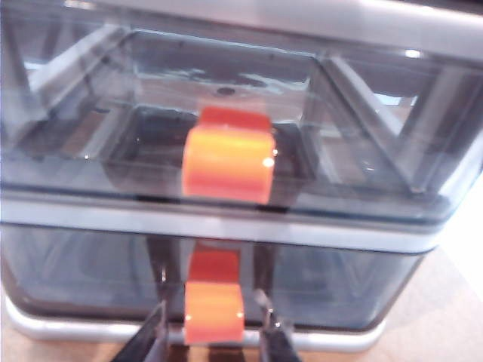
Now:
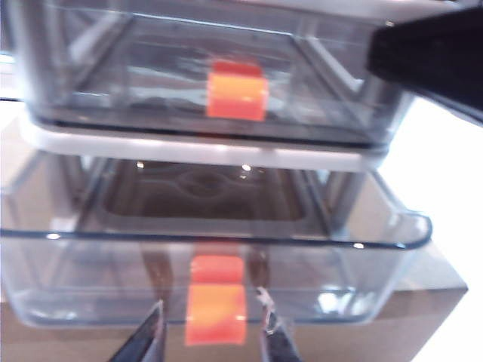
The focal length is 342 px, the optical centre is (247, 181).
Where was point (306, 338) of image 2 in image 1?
out of view
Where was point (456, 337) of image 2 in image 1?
out of view
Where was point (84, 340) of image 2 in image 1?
out of view
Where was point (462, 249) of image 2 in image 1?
out of view
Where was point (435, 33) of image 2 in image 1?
moved
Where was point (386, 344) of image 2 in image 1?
out of view
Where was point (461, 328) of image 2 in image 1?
out of view
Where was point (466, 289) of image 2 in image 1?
out of view
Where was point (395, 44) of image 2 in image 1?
moved
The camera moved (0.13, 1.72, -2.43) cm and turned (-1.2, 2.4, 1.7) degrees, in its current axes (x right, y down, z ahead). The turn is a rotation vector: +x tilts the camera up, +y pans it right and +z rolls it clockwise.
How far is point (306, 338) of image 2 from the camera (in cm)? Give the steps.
Match in image 1: out of view, so can't triangulate
Depth by eye ≈ 16.6 cm
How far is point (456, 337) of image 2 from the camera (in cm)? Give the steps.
Match in image 1: out of view, so can't triangulate
Depth by eye ≈ 24.7 cm
